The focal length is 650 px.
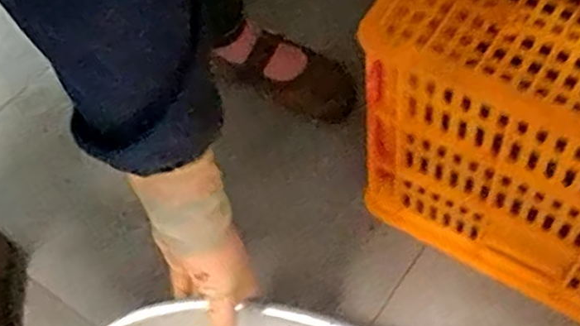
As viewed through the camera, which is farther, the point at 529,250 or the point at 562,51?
the point at 529,250

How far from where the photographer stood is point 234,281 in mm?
512

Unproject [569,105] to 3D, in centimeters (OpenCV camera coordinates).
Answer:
(22.0, -4.5, 49.3)

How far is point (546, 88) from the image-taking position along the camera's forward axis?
1.651 ft

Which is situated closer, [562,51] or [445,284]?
[562,51]

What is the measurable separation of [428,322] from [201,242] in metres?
0.365

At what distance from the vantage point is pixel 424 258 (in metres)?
0.766

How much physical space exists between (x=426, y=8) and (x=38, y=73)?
2.486 ft

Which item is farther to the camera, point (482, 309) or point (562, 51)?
point (482, 309)

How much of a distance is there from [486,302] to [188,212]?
1.399 ft

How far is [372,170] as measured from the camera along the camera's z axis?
29.01 inches

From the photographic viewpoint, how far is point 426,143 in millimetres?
625

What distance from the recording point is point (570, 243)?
606mm

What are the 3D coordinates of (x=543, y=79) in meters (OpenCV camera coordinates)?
(0.204, -0.067, 0.506)

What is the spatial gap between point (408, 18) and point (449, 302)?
34.8 centimetres

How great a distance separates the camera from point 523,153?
0.545 m

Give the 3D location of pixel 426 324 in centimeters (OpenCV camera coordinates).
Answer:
(16.0, 18.8, 74.0)

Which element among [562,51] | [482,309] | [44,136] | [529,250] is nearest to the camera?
[562,51]

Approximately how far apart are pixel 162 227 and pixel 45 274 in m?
0.400

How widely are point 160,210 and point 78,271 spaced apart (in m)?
0.389

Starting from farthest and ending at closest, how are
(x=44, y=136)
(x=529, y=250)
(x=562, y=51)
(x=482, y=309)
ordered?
(x=44, y=136) → (x=482, y=309) → (x=529, y=250) → (x=562, y=51)

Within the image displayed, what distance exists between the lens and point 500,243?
680 mm

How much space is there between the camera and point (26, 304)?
2.608 feet
